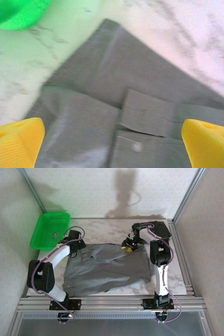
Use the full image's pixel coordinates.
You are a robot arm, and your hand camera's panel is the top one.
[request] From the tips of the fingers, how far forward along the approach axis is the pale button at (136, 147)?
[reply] roughly 5 centimetres
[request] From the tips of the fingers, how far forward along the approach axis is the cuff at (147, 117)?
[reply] roughly 7 centimetres
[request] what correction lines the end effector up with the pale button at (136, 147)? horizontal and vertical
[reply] 3 centimetres right / 9 centimetres down
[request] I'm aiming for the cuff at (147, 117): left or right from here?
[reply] right
